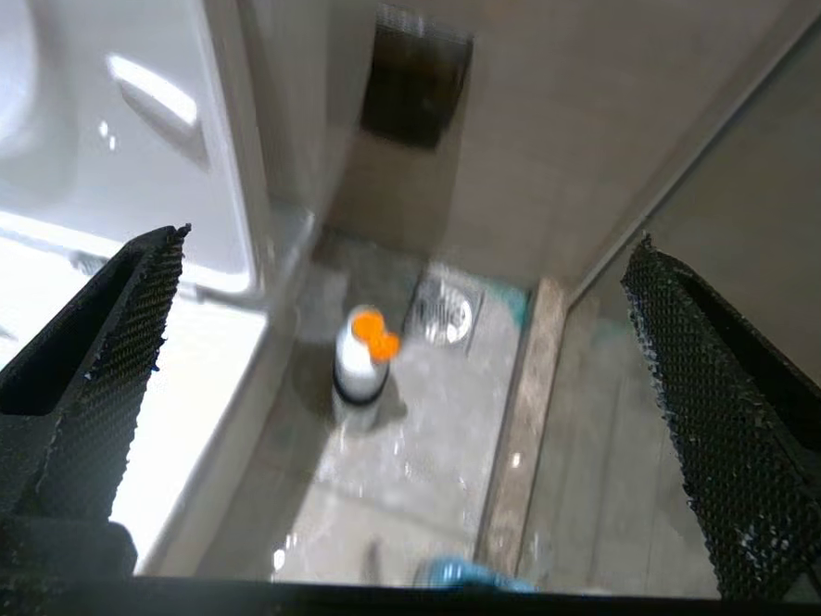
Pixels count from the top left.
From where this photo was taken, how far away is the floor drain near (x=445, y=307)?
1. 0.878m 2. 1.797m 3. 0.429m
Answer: 1.
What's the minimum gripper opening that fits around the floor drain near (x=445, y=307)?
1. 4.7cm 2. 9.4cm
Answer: 2.
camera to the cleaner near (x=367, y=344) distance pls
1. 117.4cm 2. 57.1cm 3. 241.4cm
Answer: 2.
